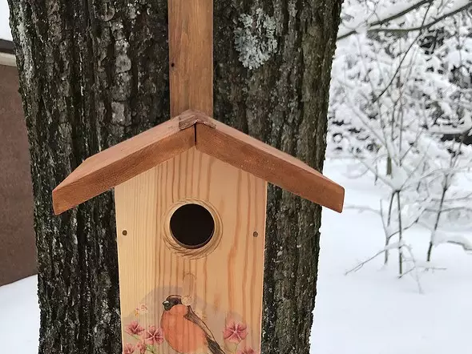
Input: longest dimension the roof gable at (204, 142)
Output: 23.7 centimeters
